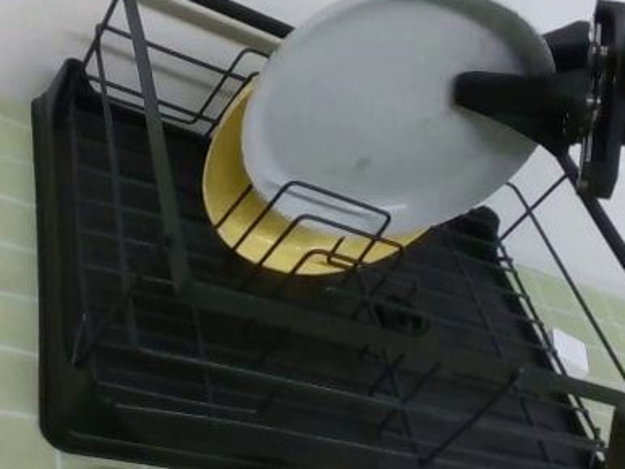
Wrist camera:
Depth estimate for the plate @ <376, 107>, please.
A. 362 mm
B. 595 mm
B.
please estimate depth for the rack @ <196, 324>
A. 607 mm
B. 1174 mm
A.
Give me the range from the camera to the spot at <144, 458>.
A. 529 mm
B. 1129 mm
A.
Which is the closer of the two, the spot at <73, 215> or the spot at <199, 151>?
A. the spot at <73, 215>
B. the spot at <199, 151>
A.
